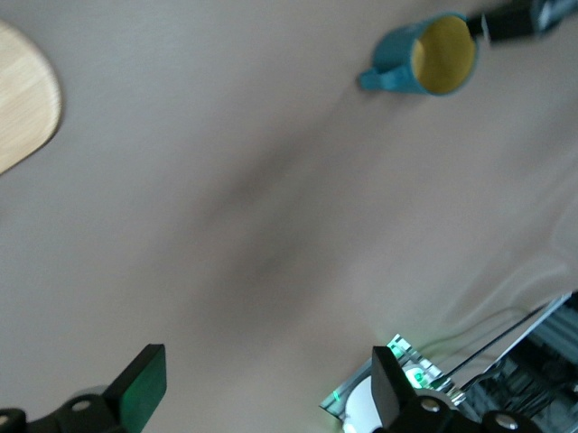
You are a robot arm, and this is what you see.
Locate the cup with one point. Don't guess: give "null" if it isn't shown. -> (428, 59)
